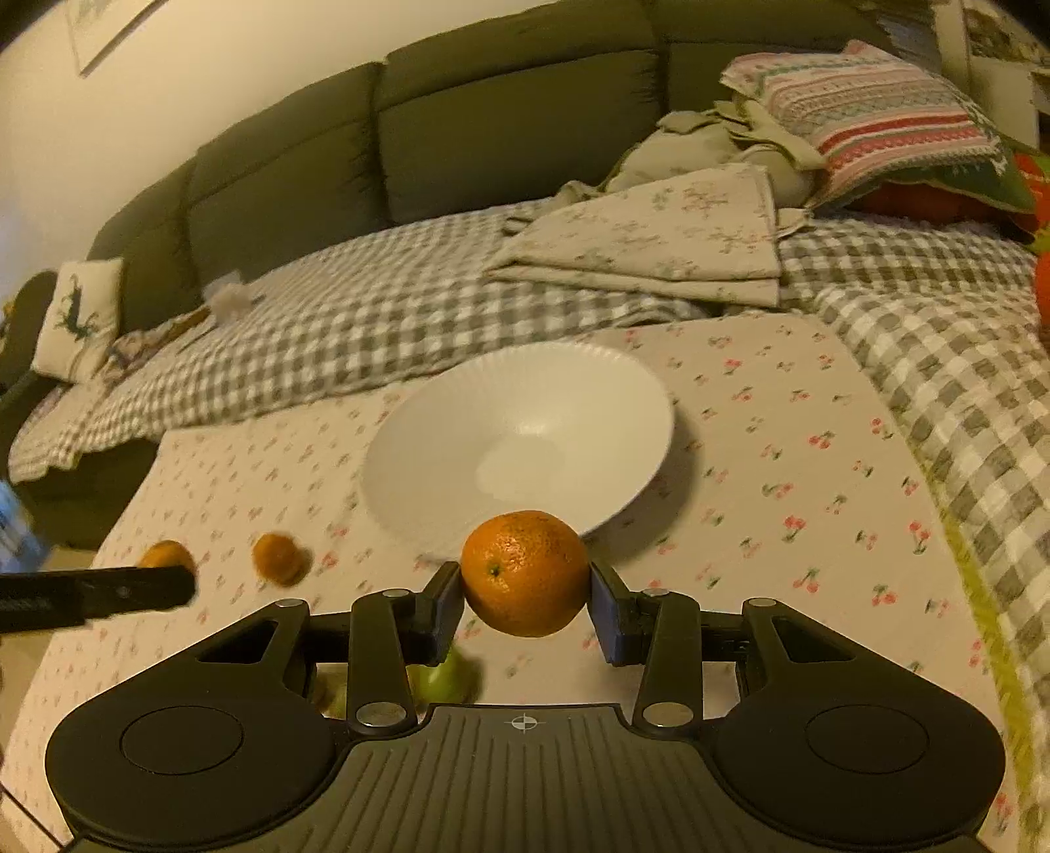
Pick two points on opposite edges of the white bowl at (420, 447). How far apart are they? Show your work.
True size ≈ 21.2 cm
Edges: (361, 477), (674, 416)
Apparent size = √((674 - 361)² + (477 - 416)²) = 319 px
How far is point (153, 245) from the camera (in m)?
0.965
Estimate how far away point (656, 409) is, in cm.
31.0
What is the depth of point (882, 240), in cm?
39.8
